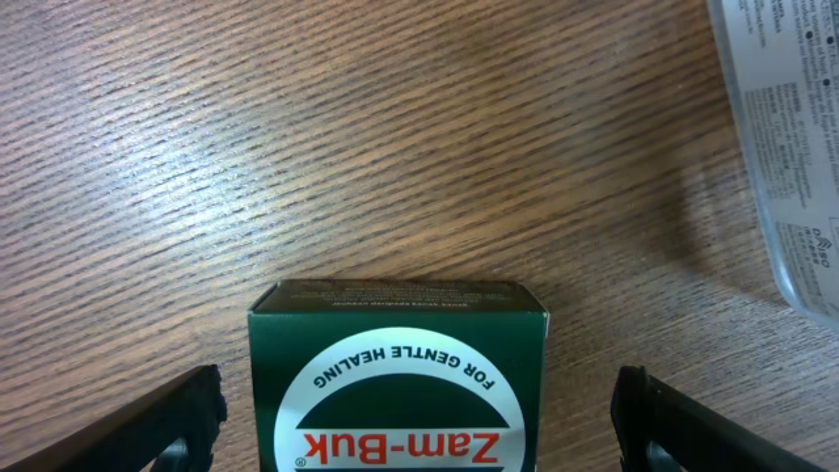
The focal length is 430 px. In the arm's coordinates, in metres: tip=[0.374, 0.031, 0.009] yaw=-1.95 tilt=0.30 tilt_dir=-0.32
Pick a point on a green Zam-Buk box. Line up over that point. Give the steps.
Green Zam-Buk box: at (397, 365)
Where the gripper would land: (416, 387)
Error right in the image ~ -0.004 m
Error up in the image ~ 0.006 m
Image right, in the arm's axes = (cos(yaw), sin(yaw)) = (cos(-1.95), sin(-1.95)) = (-0.370, -0.929)
Image up, in the arm's axes = (-sin(yaw), cos(yaw)) = (0.929, -0.370)
Move = error right * image right + error up * image up = -0.004 * (-0.370, -0.929) + 0.006 * (0.929, -0.370) = (0.007, 0.001) m
New position = tip + move = (0.374, 0.031) + (0.007, 0.001) = (0.381, 0.032) m
Distance to move = sqrt(0.007**2 + 0.001**2) = 0.007 m
Lined up already (within 0.02 m)? 0.007 < 0.02, so yes
